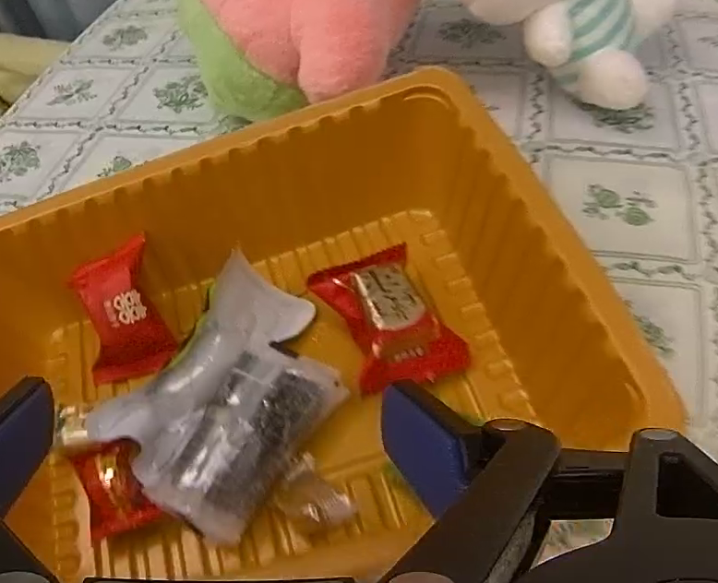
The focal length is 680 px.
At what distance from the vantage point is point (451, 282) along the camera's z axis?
33.0cm

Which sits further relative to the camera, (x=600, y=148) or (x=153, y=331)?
(x=600, y=148)

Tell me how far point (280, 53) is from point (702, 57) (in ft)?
0.977

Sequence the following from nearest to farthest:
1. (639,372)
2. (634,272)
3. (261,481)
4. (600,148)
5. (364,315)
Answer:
(639,372), (261,481), (364,315), (634,272), (600,148)

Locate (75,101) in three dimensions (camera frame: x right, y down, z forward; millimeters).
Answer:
(-221, -150, 496)

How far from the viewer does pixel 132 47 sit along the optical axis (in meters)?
0.543

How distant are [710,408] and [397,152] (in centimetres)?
19.2

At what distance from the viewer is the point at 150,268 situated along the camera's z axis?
33.8 cm

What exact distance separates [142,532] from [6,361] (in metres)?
0.111

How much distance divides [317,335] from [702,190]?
22.5 centimetres

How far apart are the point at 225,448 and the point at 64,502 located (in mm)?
85

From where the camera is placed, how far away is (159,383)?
284 mm

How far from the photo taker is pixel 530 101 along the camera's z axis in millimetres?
417

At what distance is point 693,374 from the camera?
282 mm

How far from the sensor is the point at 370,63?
0.330 metres

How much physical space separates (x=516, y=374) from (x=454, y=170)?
100 millimetres

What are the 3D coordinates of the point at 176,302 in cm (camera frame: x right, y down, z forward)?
(-9.2, 0.6, 34.4)

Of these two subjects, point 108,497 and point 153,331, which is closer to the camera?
point 108,497

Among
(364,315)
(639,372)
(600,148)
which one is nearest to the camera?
(639,372)

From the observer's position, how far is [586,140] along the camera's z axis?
0.386m

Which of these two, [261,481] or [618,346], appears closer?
[618,346]

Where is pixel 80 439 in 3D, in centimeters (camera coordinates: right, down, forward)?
(-12.0, 6.8, 28.4)

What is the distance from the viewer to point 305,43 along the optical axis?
337mm
